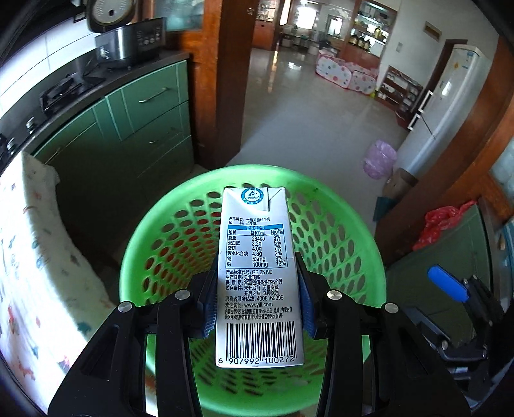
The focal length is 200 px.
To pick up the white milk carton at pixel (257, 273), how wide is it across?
4.0 cm
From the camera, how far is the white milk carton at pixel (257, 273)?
9.4 cm
